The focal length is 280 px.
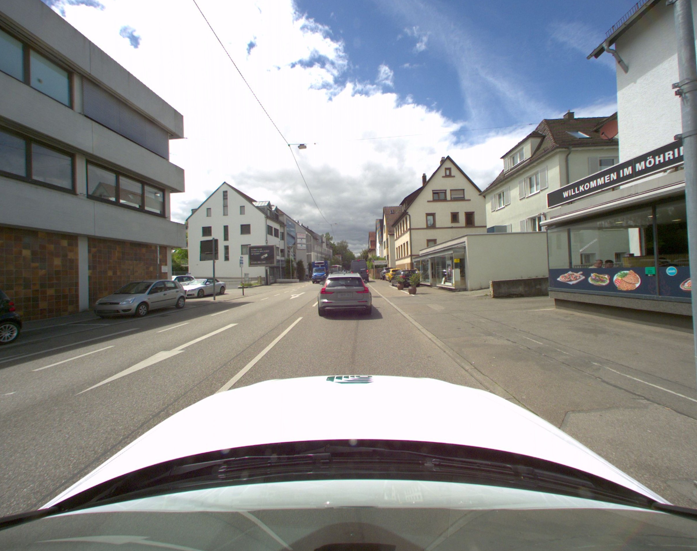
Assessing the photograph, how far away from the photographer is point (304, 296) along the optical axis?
18037mm

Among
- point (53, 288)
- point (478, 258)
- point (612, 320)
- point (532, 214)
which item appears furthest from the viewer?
point (532, 214)

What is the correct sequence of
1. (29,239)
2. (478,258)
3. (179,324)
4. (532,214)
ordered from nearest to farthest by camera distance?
(179,324) < (29,239) < (478,258) < (532,214)

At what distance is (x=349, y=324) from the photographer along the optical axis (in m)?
8.23

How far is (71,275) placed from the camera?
1205 cm

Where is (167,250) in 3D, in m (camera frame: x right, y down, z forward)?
(-11.44, -1.58, 17.60)

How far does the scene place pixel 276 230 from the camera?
164 ft

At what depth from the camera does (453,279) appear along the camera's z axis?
16081 millimetres

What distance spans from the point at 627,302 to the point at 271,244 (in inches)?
1775

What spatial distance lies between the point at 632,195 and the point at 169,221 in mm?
20416

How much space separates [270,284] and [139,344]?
105ft

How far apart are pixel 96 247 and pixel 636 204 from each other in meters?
19.6

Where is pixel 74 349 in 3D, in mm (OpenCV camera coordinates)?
(-5950, 1592, 6086)

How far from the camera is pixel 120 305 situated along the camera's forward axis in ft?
34.7

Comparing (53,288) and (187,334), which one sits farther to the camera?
(53,288)

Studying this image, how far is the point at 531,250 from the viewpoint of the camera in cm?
1547

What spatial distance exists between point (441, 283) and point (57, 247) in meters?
19.7

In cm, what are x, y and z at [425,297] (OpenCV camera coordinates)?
(393, 108, 1447)

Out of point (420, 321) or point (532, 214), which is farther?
point (532, 214)

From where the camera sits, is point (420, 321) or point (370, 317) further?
point (370, 317)

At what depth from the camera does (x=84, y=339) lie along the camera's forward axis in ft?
24.1

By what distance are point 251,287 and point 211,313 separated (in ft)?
68.2

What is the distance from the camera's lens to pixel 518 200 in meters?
20.4
